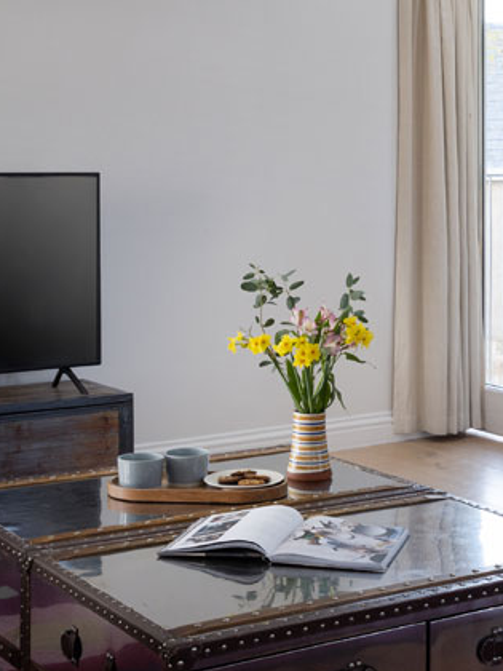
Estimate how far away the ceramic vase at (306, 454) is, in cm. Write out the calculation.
Edges: (308, 413), (307, 487)
True size: about 16.8 cm
Size in the image = sqrt((308 - 307)^2 + (487 - 413)^2) = 74 px
Focal length: about 1340 px
Depth = focal length * true size / size in the image = 1340 * 16.8 / 74 = 304.2 cm
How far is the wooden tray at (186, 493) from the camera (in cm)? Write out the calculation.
Edges: (107, 495), (287, 491)
True size: about 38.4 cm
Size in the image = sqrt((287 - 107)^2 + (495 - 491)^2) = 180 px
Depth = focal length * true size / size in the image = 1340 * 38.4 / 180 = 285.9 cm
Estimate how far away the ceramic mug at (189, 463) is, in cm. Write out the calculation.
Edges: (164, 465), (209, 465)
True size: about 9.7 cm
Size in the image = 209 - 164 = 45 px
Depth = focal length * true size / size in the image = 1340 * 9.7 / 45 = 288.8 cm
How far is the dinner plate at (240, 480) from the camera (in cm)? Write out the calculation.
Edges: (203, 481), (285, 477)
True size: about 18.2 cm
Size in the image = sqrt((285 - 203)^2 + (481 - 477)^2) = 82 px
Depth = focal length * true size / size in the image = 1340 * 18.2 / 82 = 297.4 cm
